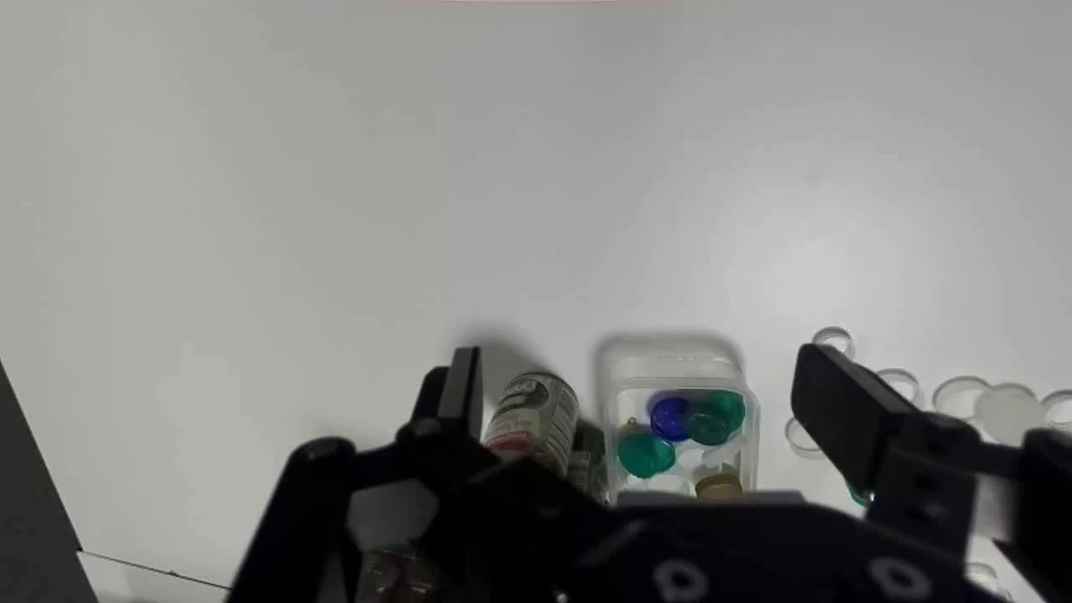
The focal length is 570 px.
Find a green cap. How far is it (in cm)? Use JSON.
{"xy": [646, 453], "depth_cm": 49.9}
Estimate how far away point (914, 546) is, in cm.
7.6
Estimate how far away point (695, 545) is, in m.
0.077
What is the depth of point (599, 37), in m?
0.382
